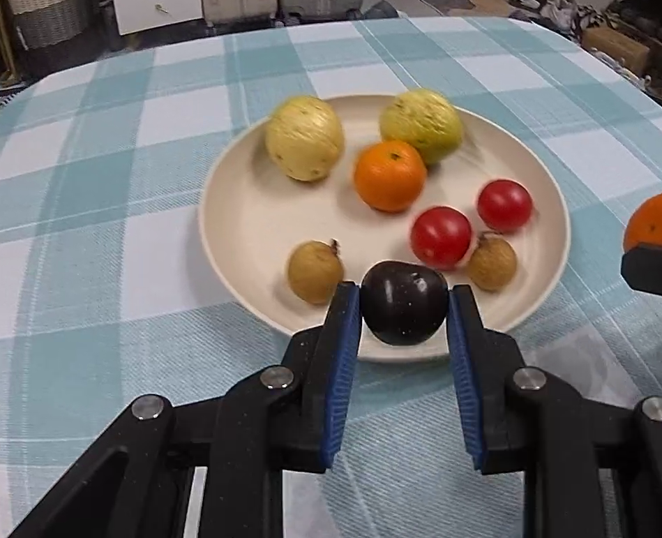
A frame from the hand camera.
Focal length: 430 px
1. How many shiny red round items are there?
There are two shiny red round items.
2. What is the range offset of the point at column 516, row 36 behind the teal checked cloth at pixel column 88, row 167?
17.9 cm behind.
3. Distance of the point at column 478, row 0 from the lens?
Maybe 202.5 cm.
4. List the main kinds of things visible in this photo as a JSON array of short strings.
["cream plate", "checkered tablecloth", "orange citrus fruit", "shiny red round fruit", "small brown round fruit", "yellowish round fruit", "dark glossy round fruit", "black gripper with blue pads"]
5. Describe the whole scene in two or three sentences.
A black gripper with blue pads holds a dark, glossy round fruit near the front edge of a cream plate. The plate holds assorted round fruits in red, orange, brown and yellowish tones. It sits on a teal and white checkered cloth, with household clutter in the background.
6. Relative to the camera, is the cream plate at pixel column 248, row 195 farther off than the point at column 432, row 523? Answer yes or no.
Yes
7. Need depth of the dark plum at pixel column 403, row 311 from the camera.
Around 12.6 cm.
